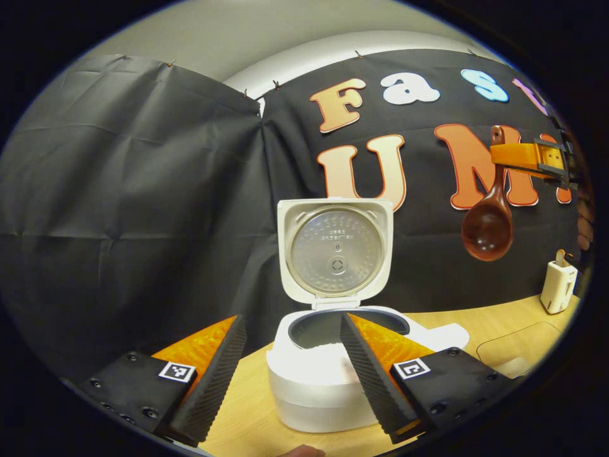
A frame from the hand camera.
- Work out how far the point at (179, 160) is from the camera's viewpoint. (Unit: cm) Round it. Return JSON.
- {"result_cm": 59}
- Work out how far the point at (358, 334) is from the camera's viewpoint. (Unit: cm) Round it. Return JSON.
- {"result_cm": 11}
- Is it the point at (419, 259) or the point at (226, 137) that's farther from the camera? Return JSON.
- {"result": "point at (226, 137)"}
- What's the distance from my viewpoint to the point at (339, 105), in cm? Round it. Return JSON.
- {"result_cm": 71}
- Tell which is farther away: the point at (255, 122) or the point at (123, 232). Return JSON.
- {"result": "point at (255, 122)"}
- If you measured straight from the point at (419, 259) to the point at (179, 160) with a ruler, what would you get, in cm? Round it. Return JSON.
- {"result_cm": 90}
